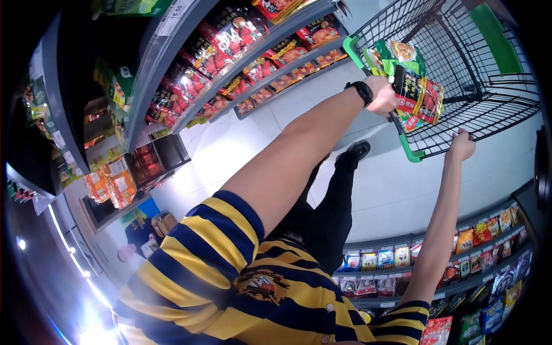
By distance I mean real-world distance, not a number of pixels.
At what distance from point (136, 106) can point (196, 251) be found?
1.732ft

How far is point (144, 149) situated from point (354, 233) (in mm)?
2241

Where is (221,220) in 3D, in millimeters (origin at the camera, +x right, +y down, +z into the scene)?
(-49, 43, 144)

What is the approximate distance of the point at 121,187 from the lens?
1.294 m

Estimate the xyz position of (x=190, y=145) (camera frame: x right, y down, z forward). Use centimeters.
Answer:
(-102.1, -29.4, 188.5)

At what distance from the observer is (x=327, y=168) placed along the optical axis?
1148 millimetres

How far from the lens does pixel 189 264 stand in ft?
0.374

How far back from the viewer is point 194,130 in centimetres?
171.6

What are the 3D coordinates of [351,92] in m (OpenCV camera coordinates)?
(0.147, -0.155, 0.307)

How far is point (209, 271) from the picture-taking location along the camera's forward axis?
0.120 meters

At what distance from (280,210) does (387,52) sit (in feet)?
1.945

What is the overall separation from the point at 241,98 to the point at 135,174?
1.554 meters

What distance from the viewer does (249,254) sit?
0.521 ft

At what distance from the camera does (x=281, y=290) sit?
17.7 cm

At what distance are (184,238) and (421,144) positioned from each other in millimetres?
566

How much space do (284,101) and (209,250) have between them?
3.891 feet

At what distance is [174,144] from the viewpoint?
1965 mm

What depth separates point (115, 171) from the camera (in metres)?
1.309
